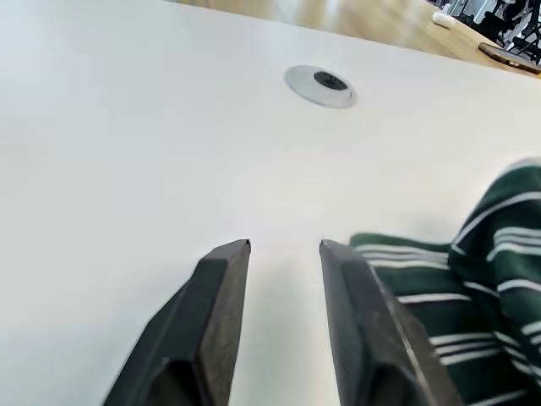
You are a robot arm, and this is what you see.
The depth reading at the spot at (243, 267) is 9 cm.
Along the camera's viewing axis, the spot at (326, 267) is 9 cm out.
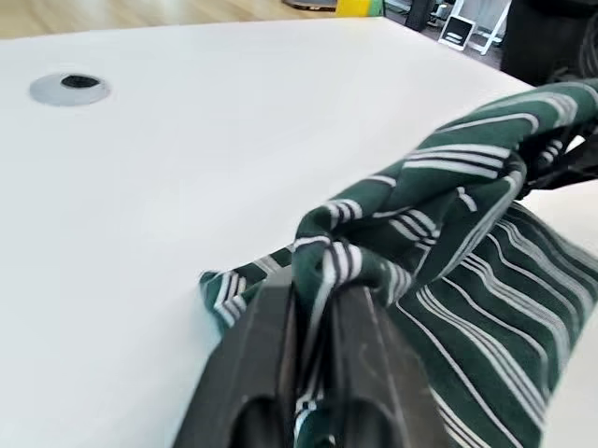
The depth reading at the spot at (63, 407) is 12 cm.
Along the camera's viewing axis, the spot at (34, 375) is 13 cm out.
